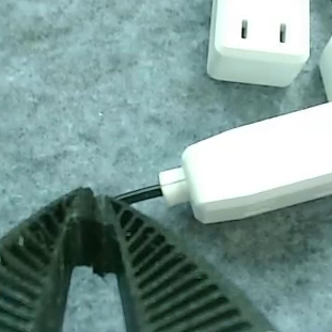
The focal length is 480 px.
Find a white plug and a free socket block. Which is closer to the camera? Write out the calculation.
White plug: pixel (276, 166), depth ≈ 12.8 cm
Free socket block: pixel (256, 9), depth ≈ 15.3 cm
Depths: 12.8 < 15.3
Answer: white plug
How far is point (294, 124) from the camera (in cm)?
13.2
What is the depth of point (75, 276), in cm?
14.5
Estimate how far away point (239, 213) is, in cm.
13.7
